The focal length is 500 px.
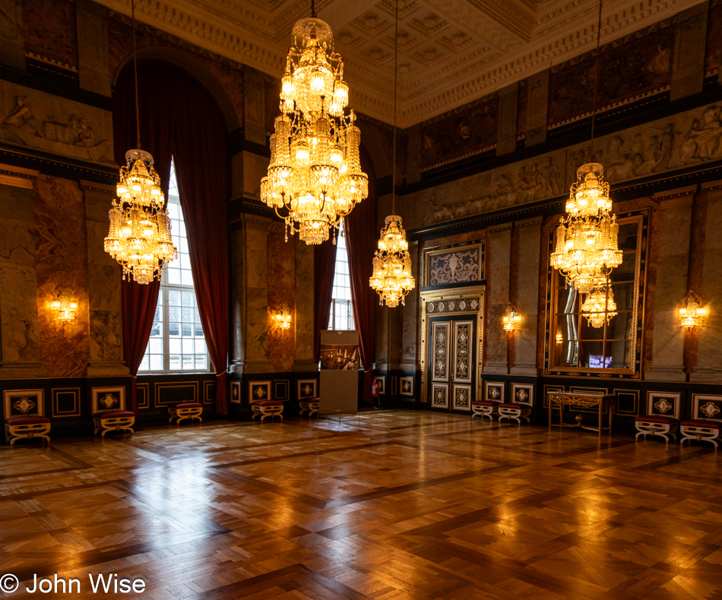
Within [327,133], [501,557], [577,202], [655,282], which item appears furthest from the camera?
[655,282]

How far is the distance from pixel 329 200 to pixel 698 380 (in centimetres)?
694

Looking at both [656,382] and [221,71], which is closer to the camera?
[656,382]

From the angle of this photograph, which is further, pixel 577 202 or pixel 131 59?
pixel 131 59

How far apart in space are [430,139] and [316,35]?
796cm

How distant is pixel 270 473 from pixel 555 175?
328 inches

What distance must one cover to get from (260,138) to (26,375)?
6394mm

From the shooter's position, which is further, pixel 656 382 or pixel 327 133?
pixel 656 382

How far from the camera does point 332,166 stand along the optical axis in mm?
5590

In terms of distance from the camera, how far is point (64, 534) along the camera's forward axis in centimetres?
390

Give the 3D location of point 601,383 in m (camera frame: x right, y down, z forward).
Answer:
(4.59, 1.60, 9.63)

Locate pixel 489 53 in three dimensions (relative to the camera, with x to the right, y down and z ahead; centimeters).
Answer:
(286, -551, 1128)

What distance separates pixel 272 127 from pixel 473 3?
15.6ft

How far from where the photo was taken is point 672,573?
3318 millimetres

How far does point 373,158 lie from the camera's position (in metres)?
13.7

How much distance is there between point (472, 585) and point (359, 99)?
1164 cm

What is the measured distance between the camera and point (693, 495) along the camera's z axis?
517cm

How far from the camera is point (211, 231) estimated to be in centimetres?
1059

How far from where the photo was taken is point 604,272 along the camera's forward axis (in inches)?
368

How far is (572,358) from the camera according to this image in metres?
10.1

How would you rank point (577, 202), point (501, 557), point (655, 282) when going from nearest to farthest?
1. point (501, 557)
2. point (577, 202)
3. point (655, 282)

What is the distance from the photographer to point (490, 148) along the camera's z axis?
38.9ft

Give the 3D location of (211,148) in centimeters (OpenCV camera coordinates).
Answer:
(-318, -323, 1076)
